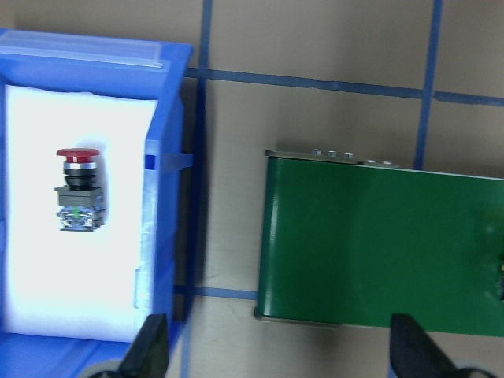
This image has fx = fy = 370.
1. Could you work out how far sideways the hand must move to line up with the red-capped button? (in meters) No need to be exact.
It's 0.18 m to the left.
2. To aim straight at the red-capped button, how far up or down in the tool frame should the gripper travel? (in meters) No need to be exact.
I'd say 0.07 m up.
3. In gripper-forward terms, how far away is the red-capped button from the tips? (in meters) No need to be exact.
Approx. 0.18 m.
